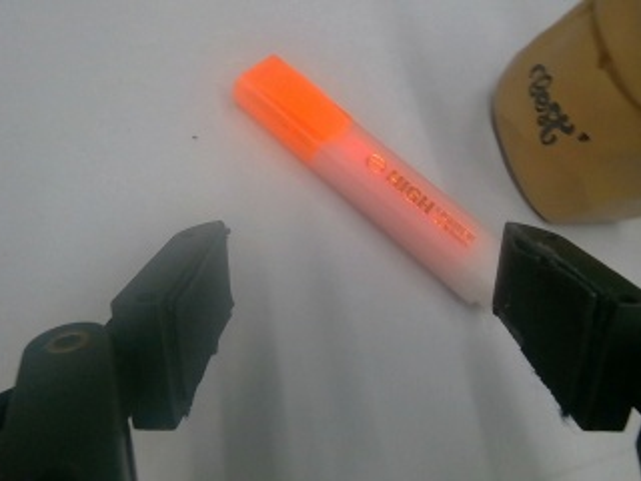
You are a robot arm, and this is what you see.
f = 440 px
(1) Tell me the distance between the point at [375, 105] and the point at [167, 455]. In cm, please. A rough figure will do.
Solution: approx. 15 centimeters
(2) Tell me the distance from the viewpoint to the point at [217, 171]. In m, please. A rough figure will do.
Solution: approx. 0.15 meters
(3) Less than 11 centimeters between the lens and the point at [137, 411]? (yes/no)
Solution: yes
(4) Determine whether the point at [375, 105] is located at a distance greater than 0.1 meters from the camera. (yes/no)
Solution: yes
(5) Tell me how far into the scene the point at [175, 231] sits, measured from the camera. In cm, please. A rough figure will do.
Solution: approx. 14 centimeters
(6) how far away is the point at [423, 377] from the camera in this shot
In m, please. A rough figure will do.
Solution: approx. 0.14 meters
